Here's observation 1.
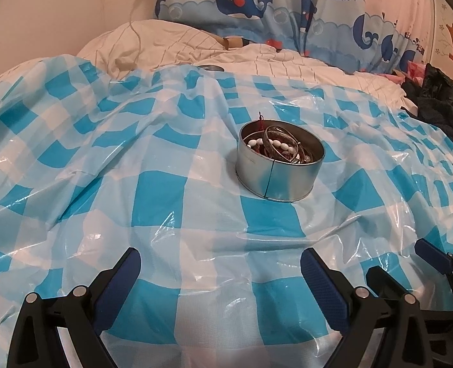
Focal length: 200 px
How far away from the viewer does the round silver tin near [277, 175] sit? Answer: 7.2 inches
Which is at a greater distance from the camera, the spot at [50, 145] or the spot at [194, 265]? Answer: the spot at [50, 145]
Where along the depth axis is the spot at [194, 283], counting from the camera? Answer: 5.4 inches
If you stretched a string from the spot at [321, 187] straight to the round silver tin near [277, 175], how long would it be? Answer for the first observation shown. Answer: 2.9 inches
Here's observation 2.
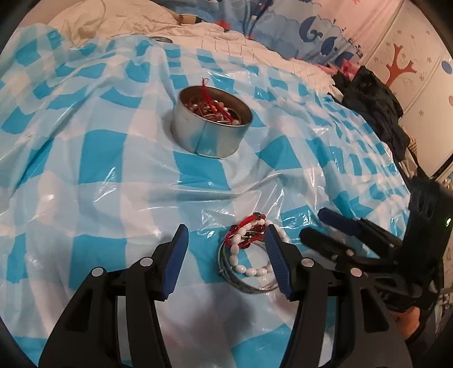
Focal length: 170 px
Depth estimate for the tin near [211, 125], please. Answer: 6.7 inches
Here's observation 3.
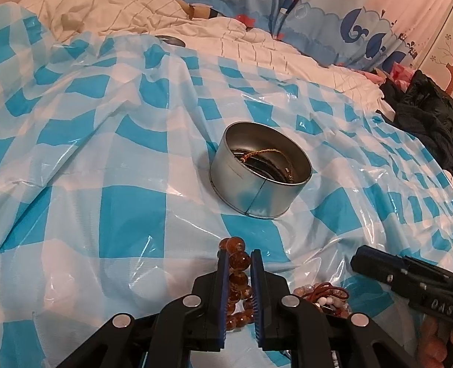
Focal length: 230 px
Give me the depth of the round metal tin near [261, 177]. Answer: 7.4 inches
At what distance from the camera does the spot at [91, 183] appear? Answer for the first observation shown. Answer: 7.4 inches
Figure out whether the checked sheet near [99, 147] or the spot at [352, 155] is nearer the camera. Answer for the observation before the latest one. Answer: the checked sheet near [99, 147]
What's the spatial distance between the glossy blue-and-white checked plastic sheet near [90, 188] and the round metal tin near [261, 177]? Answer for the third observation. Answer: 5.5 inches
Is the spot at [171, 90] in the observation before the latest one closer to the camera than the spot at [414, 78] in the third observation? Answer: yep
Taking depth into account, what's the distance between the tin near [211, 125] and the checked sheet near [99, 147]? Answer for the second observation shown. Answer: 4.6 inches
